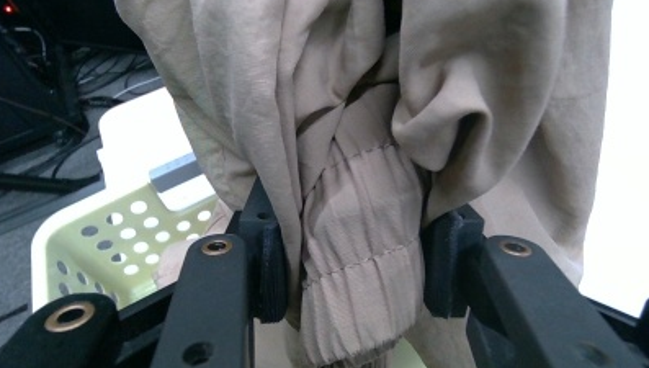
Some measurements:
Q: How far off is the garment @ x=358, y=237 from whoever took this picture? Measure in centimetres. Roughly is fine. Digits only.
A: 8
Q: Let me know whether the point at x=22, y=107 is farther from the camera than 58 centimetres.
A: yes
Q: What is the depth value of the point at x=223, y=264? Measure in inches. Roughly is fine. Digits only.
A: 3
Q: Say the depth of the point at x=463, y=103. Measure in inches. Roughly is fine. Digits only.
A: 3
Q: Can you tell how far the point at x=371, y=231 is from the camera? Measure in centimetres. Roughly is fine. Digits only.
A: 8
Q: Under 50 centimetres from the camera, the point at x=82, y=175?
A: no
